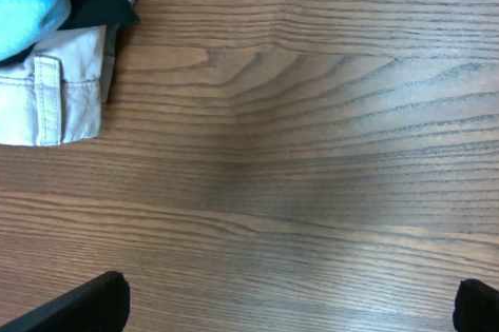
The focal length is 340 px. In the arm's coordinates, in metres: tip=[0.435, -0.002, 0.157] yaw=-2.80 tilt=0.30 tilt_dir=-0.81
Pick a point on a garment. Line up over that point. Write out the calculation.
Garment: pixel (30, 2)
Where the gripper would land: (320, 176)
Offset right in the picture: about -0.128 m
Offset up in the picture: about 0.096 m
Picture right, in the arm's axes = (cos(yaw), sin(yaw)) = (cos(-2.80), sin(-2.80)) = (-0.942, -0.335)
Picture up, in the arm's axes = (-sin(yaw), cos(yaw)) = (0.335, -0.942)
Move = offset right * picture right + offset up * picture up = -0.128 * (-0.942, -0.335) + 0.096 * (0.335, -0.942) = (0.153, -0.048) m
Goal = tip + move = (0.435, -0.002) + (0.153, -0.048) = (0.588, -0.050) m
Length of the move = sqrt(0.153^2 + (-0.048)^2) = 0.160 m
Lined up before the move (within 0.02 m)? 0.160 >= 0.02, so no
